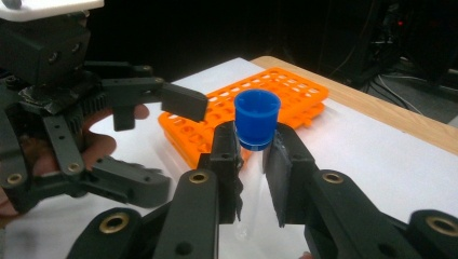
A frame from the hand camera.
1. Compared with the blue cap at (256,101), is the orange rack at (300,94) farther from the camera or closer to it? Return JSON.
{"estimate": "farther"}
2. So the gripper opens to 3 cm. Is the blue cap at (256,101) too wide for it? Return JSON.
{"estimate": false}
3. In which horizontal direction must the orange rack at (300,94) be translated to be centred in the frame? Return JSON.
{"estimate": "left"}
